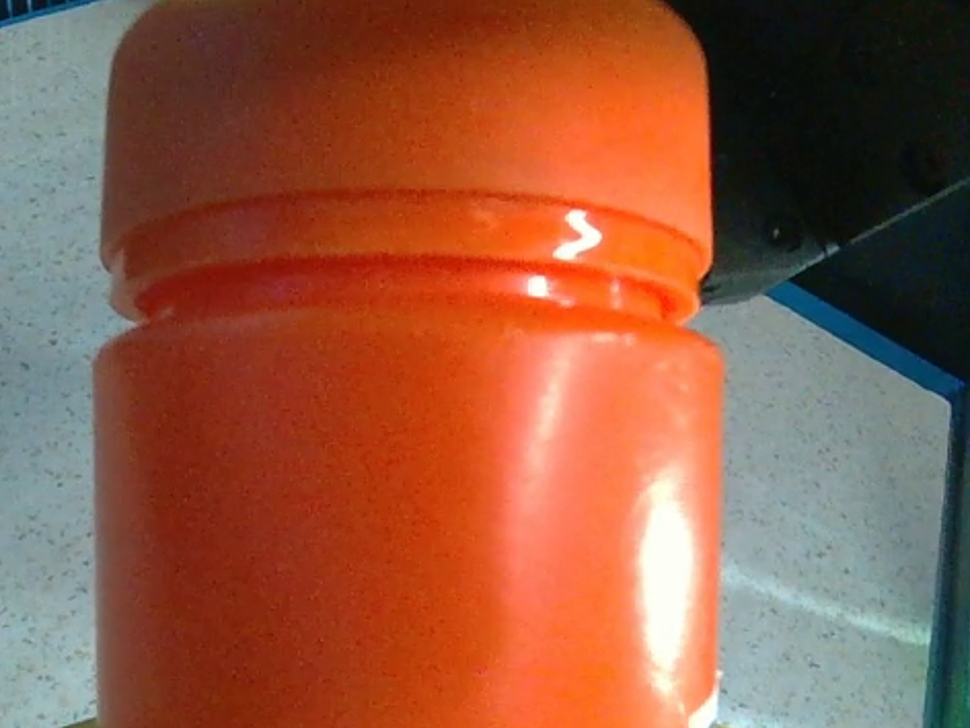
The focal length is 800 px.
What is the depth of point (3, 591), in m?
0.309
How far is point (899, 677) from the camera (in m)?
0.403
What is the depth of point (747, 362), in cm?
54.2
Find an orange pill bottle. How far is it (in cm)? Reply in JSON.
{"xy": [409, 585], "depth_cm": 4.9}
